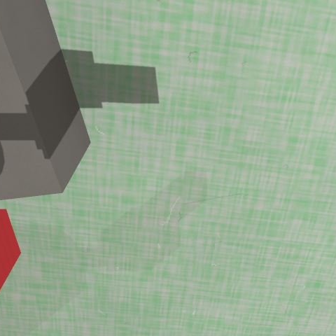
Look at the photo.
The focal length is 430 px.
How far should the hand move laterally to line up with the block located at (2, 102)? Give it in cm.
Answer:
6.2 centimetres left to line up with the block located at (2, 102).
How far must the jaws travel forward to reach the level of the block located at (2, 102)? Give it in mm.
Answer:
46 millimetres or so.
